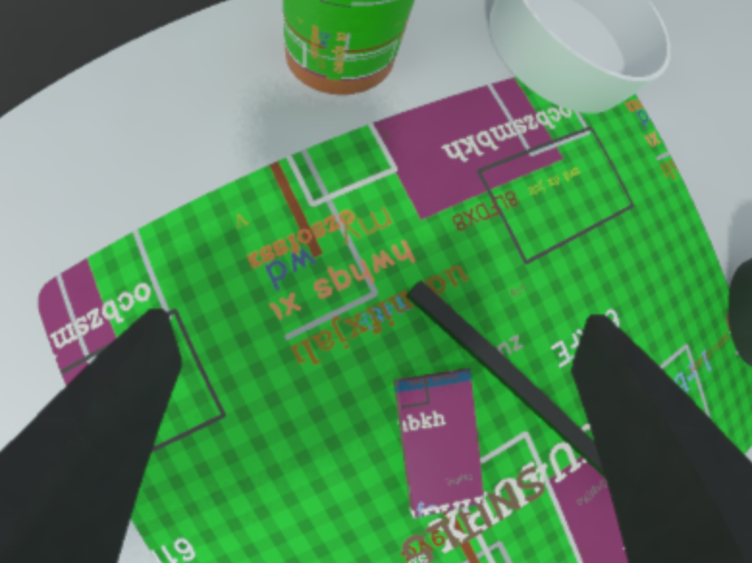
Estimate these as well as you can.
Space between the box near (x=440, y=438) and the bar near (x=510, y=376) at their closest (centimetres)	0.7
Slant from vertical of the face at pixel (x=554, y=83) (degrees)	4
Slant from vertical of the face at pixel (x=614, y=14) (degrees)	5
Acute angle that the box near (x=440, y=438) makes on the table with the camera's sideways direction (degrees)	82
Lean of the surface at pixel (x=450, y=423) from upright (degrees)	90
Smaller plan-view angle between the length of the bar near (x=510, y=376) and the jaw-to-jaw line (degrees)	40
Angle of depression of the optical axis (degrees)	78
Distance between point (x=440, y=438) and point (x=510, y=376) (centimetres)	4.6
